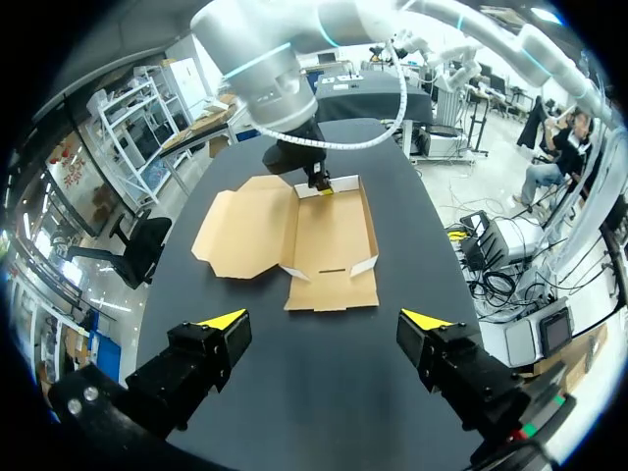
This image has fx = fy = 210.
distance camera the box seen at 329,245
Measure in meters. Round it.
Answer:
Approx. 0.38 m.
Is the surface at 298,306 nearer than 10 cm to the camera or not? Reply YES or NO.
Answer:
NO.
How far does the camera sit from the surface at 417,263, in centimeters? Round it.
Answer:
Approx. 33 cm.
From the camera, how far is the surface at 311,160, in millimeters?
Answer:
Approx. 336 mm.
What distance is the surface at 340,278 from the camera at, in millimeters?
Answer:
Approx. 336 mm.
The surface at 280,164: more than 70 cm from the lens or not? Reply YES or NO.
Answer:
NO.
